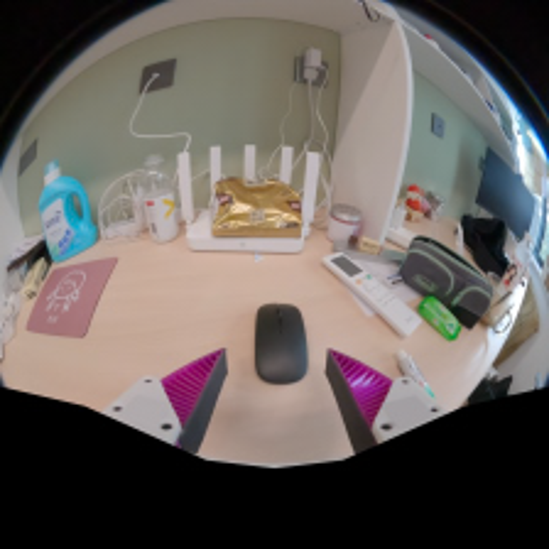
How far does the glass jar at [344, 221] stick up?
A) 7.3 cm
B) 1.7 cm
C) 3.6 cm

A

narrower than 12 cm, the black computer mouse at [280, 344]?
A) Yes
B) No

A

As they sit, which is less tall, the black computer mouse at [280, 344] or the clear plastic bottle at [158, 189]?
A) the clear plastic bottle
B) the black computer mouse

B

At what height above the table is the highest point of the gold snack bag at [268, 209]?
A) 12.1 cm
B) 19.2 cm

A

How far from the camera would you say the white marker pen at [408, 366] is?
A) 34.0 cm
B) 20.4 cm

B

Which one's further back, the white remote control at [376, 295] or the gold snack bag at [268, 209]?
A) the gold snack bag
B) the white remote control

A

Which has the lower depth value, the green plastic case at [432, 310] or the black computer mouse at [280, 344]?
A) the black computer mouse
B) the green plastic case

A

